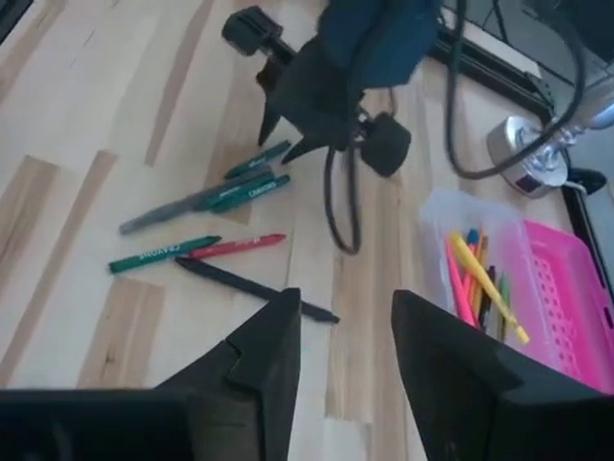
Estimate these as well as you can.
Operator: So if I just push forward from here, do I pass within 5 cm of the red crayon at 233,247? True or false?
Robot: False
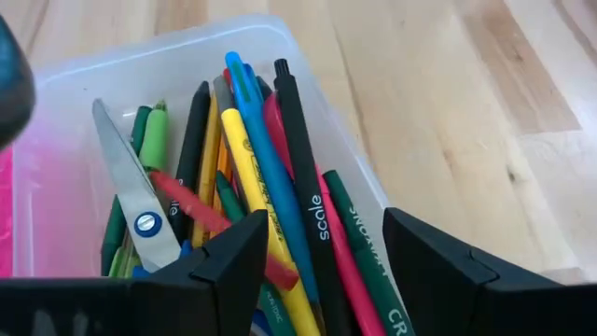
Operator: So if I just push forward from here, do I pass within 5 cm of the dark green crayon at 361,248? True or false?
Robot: True
